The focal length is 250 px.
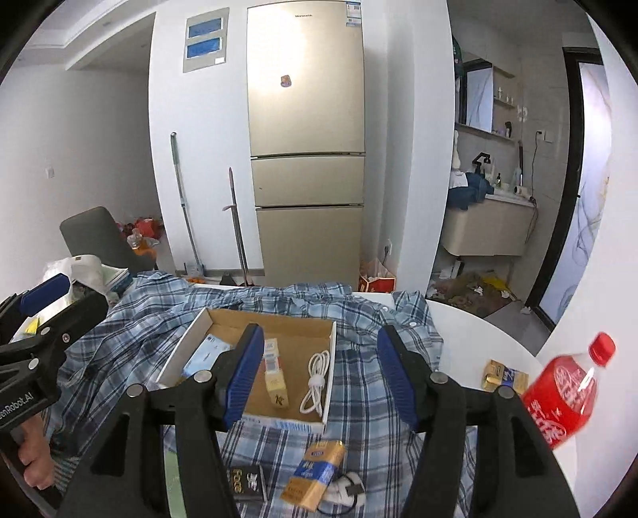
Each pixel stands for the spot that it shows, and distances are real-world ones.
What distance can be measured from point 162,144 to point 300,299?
1.703 m

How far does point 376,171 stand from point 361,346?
1434 mm

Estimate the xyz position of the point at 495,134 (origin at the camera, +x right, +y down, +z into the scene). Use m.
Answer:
(1.344, -0.998, 1.296)

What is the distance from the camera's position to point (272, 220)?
3.837 ft

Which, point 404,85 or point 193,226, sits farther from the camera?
point 193,226

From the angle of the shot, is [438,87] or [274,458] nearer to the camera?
[274,458]

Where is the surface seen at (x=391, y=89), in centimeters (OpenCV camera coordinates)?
(45.8, -109.7, 118.4)

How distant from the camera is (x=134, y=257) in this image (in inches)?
40.69

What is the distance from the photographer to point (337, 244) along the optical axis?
1235mm

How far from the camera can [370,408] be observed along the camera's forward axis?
0.289 meters

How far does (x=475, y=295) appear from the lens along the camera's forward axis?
164.3 cm

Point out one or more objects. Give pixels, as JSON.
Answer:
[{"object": "red soda bottle", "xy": [566, 395]}]

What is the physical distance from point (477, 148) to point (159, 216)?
389.2 cm

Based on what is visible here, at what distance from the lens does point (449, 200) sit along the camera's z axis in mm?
1213

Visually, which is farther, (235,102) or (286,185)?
(235,102)

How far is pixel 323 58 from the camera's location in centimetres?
77.7

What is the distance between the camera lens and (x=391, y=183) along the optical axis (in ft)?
4.723

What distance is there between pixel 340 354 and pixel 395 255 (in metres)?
1.184
